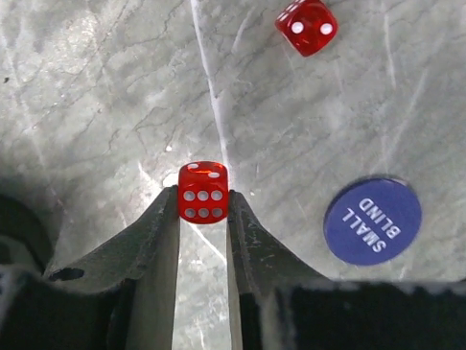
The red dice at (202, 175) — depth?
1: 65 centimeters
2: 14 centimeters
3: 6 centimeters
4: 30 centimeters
2
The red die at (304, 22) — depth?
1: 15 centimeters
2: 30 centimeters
1
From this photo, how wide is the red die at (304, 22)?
2 centimeters
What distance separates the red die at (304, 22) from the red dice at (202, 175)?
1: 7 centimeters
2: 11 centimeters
1
